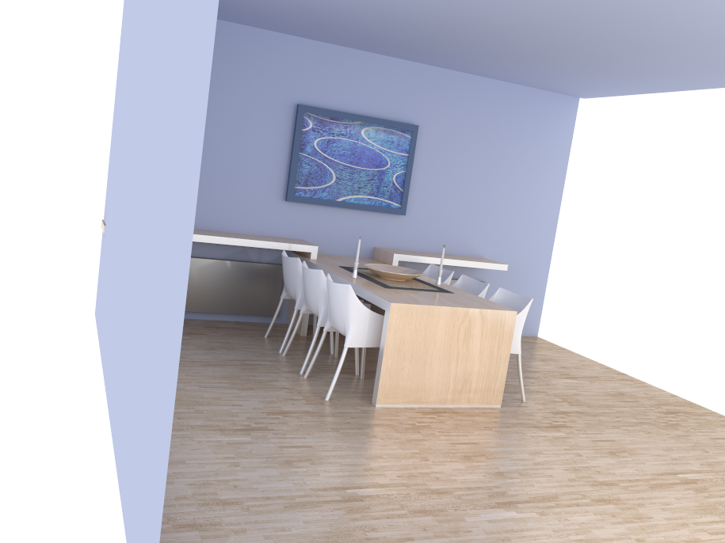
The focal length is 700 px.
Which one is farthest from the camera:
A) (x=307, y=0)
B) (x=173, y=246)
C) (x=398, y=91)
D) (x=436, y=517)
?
(x=398, y=91)

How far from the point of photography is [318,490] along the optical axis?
3359 millimetres

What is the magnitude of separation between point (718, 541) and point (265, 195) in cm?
457

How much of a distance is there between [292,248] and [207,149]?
1.17m

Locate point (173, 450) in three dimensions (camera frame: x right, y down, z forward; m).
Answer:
(-0.96, 0.91, 3.57)

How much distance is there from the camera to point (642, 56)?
210 inches

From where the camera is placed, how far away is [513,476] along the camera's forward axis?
12.7 ft

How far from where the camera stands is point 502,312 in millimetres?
4976

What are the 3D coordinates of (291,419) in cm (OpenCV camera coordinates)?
(-43, 90, 425)

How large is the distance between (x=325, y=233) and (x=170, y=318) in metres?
4.80

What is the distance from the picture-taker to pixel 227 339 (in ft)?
19.5

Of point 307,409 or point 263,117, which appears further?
point 263,117

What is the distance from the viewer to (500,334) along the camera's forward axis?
5.00 meters

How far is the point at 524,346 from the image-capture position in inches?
292

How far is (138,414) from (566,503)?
222 cm

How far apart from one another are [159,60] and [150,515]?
183 cm

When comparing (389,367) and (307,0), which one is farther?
(307,0)

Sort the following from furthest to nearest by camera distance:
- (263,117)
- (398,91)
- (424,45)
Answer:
(398,91) → (263,117) → (424,45)

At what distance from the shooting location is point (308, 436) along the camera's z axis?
4.02 metres

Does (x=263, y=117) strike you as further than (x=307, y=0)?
Yes

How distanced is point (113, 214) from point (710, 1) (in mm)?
3919

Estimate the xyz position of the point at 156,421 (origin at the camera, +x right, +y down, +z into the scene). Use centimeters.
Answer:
(-65, 47, 220)

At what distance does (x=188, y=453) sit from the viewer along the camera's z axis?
140 inches
